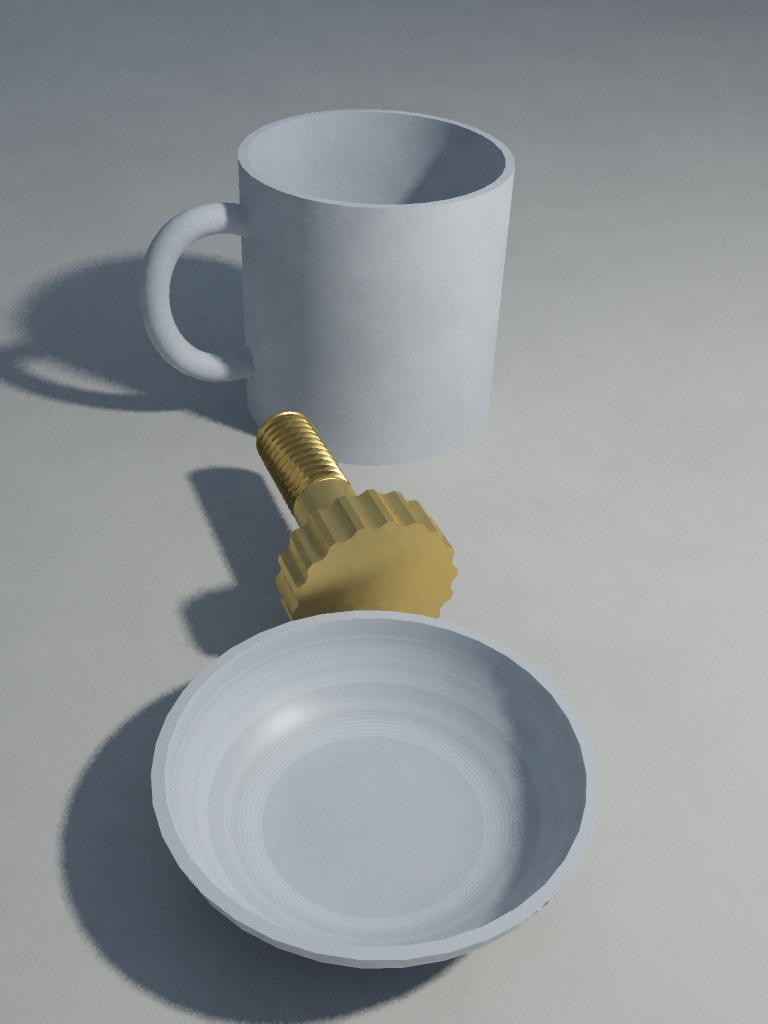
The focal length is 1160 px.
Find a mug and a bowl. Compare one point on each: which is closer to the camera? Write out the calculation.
Mug: pixel (357, 278), depth: about 36.4 cm
Bowl: pixel (375, 788), depth: about 28.7 cm
Compare the depths: 28.7 < 36.4
Closer: bowl
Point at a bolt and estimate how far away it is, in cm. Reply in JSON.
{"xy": [349, 535], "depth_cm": 30.1}
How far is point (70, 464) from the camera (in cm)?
39.9
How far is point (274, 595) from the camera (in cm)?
34.9
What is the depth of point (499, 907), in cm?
25.2
